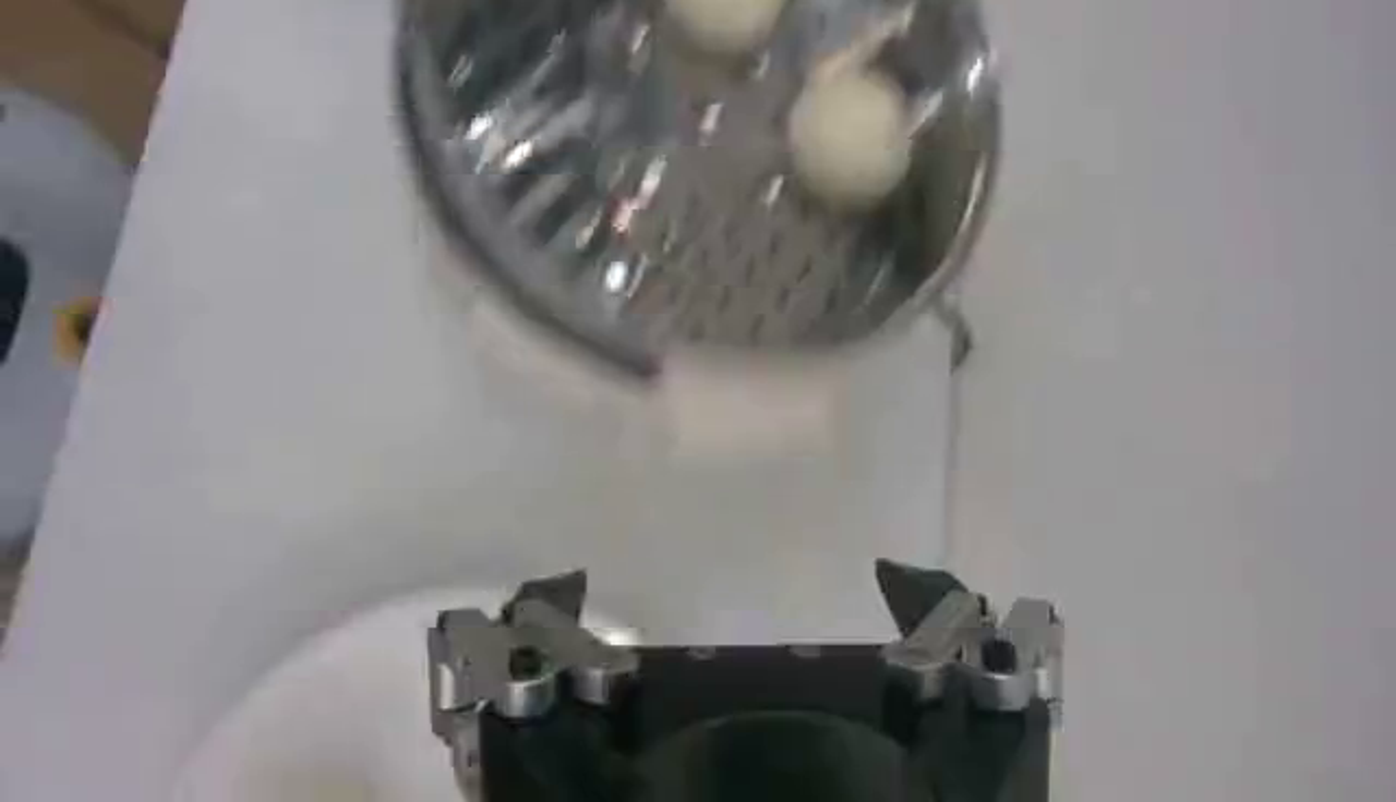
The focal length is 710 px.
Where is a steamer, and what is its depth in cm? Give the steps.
Location: (657, 221)
Opposite edges: (422, 188), (991, 188)
Size in pixels = 991 − 422 = 569 px
True size ≈ 27.3 cm
Distance = focal length × true size / size in pixels = 710 × 27.3 / 569 = 34.1 cm
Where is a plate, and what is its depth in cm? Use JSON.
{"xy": [284, 722], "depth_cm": 38.4}
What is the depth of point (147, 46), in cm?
104.9
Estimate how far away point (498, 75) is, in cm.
34.6
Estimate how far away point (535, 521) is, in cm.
46.4
